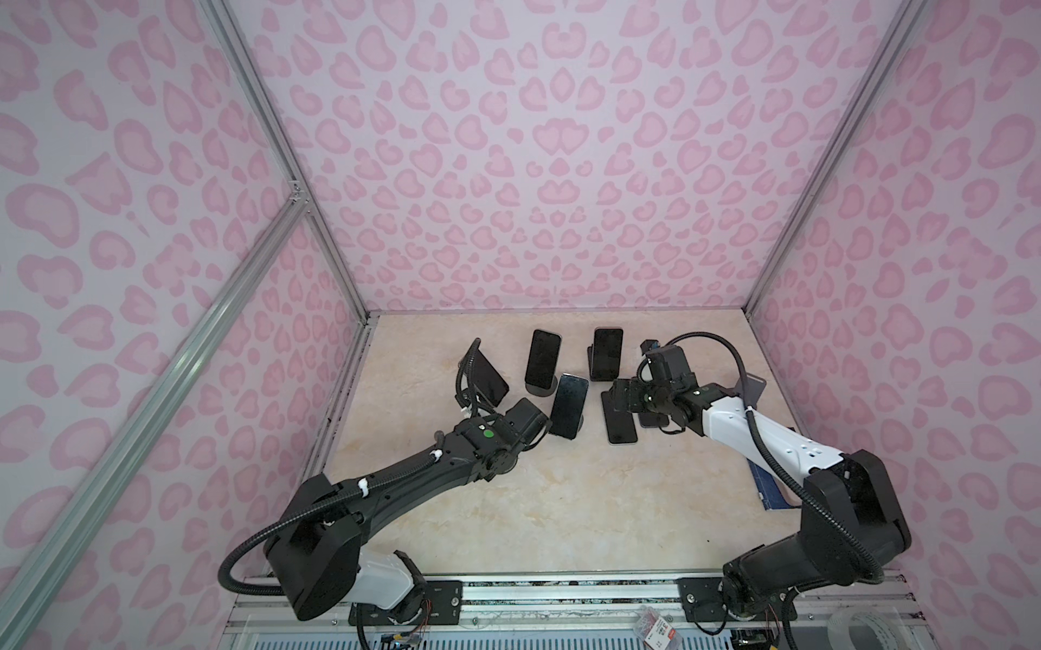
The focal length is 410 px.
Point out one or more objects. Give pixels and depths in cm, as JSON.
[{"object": "blue phone", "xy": [617, 402], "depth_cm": 81.9}, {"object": "round stand", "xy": [537, 390], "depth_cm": 104.4}, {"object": "aluminium diagonal frame bar", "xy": [296, 212], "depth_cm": 88.3}, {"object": "back middle green phone", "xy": [544, 347], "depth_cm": 96.8}, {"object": "centre green phone on stand", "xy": [570, 396], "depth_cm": 94.0}]
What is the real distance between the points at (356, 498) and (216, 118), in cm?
72.9
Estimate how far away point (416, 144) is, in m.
0.89
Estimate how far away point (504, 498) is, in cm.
87.8
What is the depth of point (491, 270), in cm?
115.0
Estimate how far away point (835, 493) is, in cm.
43.7
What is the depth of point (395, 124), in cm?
86.0
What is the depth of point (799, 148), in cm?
90.4
